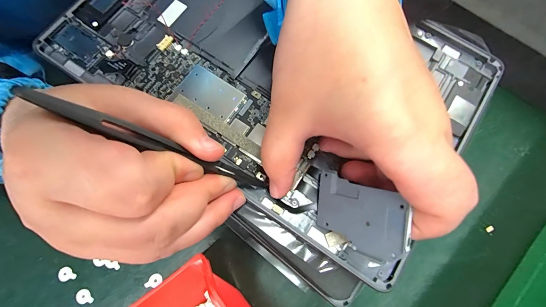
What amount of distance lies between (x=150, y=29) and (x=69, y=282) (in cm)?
18.2

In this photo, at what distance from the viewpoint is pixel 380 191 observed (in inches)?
5.03

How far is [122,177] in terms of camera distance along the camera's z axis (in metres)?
0.10

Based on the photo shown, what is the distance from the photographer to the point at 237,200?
147 mm

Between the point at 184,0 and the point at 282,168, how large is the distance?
14.3cm

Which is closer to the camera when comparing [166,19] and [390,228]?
[390,228]

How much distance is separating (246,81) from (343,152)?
3.02 inches

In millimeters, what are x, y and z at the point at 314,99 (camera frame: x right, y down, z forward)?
(17, -22, 111)

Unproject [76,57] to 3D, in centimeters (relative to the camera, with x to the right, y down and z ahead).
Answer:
(-12.6, -6.2, 17.7)

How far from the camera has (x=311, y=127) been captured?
120 millimetres

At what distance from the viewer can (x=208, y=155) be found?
127 millimetres

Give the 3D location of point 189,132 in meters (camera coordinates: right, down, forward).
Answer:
(-0.038, -0.010, 0.125)

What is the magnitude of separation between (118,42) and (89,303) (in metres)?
0.18

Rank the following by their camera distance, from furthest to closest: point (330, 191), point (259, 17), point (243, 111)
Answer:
point (259, 17) → point (243, 111) → point (330, 191)

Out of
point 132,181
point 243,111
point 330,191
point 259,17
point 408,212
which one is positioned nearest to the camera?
point 132,181

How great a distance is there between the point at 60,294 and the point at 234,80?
0.615 feet

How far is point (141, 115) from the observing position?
0.406 ft

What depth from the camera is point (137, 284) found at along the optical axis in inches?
7.56

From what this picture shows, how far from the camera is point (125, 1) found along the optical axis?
0.19 metres

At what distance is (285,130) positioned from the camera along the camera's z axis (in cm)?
12.7

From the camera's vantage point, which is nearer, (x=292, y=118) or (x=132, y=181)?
(x=132, y=181)

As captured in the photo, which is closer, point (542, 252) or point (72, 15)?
point (72, 15)

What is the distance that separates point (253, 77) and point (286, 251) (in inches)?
4.30
